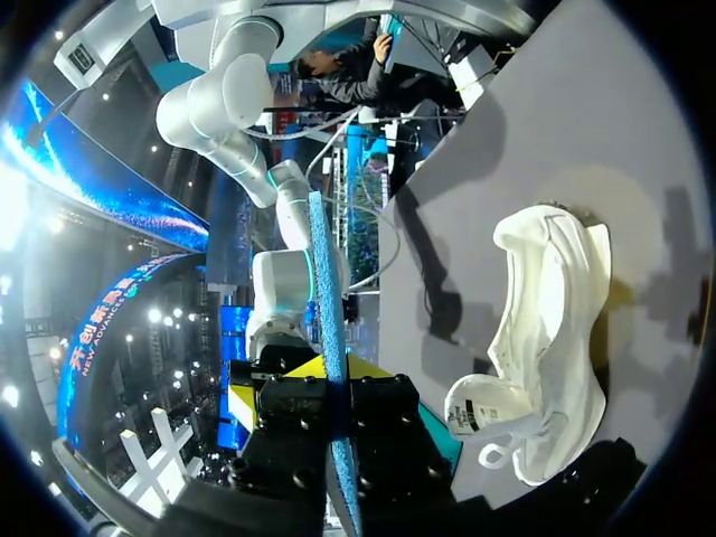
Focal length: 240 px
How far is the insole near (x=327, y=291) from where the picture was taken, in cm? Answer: 9
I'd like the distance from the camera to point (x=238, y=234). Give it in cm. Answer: 224
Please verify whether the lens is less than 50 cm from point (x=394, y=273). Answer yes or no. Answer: no
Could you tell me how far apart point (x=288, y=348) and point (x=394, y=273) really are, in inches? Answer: 23
